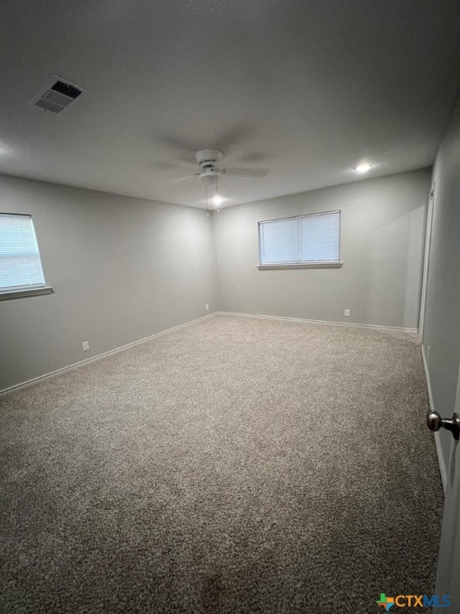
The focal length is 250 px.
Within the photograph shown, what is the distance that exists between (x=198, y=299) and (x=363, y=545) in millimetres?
4512

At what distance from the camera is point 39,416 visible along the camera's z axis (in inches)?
91.3

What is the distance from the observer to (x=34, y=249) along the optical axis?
9.67 feet

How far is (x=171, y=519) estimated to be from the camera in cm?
132

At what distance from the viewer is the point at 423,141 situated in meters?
2.46

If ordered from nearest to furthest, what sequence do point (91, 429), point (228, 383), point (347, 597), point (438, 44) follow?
point (347, 597), point (438, 44), point (91, 429), point (228, 383)

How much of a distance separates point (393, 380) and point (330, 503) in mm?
1663

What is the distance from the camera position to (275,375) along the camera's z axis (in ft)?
9.11

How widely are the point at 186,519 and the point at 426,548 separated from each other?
1.13m

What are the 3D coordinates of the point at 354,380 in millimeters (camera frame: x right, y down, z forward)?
(1285, 759, 2568)

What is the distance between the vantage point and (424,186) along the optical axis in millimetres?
3410

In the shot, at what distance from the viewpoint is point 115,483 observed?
1.56 meters

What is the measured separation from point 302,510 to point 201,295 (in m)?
4.36

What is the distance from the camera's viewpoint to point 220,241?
5426 mm

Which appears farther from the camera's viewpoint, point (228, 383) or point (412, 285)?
point (412, 285)

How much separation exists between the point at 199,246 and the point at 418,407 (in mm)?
4375

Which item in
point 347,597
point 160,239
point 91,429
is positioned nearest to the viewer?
point 347,597

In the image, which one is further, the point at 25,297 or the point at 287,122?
the point at 25,297

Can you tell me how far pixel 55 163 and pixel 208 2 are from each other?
7.31 ft

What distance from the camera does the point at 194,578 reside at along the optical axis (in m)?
1.07

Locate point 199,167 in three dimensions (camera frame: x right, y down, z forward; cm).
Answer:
(-33, -150, 264)

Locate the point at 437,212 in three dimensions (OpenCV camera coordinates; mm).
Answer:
(2090, -955, 2516)

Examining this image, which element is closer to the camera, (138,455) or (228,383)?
(138,455)
